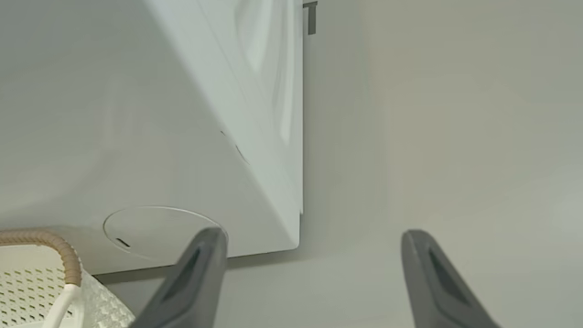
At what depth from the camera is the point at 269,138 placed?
412 millimetres

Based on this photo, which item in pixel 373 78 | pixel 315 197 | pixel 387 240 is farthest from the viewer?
pixel 373 78

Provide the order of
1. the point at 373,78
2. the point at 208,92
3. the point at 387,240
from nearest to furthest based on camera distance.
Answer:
the point at 208,92 < the point at 387,240 < the point at 373,78

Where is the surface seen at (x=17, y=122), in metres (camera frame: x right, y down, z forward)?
(-0.183, -0.027, 0.304)

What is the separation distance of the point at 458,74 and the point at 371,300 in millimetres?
332

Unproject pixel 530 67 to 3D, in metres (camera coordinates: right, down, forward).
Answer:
(0.294, -0.118, 0.575)

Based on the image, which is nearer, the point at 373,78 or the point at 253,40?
the point at 253,40

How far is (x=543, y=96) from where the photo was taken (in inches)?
21.16

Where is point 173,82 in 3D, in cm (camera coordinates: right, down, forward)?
(-7.2, -4.9, 28.3)

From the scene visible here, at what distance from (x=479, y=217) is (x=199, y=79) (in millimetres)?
318

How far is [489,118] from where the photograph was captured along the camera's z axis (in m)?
0.538

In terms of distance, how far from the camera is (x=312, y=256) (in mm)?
475

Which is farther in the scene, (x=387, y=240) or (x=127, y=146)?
(x=387, y=240)

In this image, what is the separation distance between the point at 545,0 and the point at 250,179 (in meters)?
0.534

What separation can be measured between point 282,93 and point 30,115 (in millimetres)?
260

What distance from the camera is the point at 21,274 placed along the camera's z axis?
1.400 ft

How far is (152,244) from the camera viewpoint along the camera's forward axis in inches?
17.01

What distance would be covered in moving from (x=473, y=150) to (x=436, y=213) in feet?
0.310

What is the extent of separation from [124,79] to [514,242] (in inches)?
14.61

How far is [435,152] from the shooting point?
52.7 centimetres

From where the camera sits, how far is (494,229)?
0.441m

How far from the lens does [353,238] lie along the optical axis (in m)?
0.476

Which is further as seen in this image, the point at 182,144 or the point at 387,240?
the point at 387,240
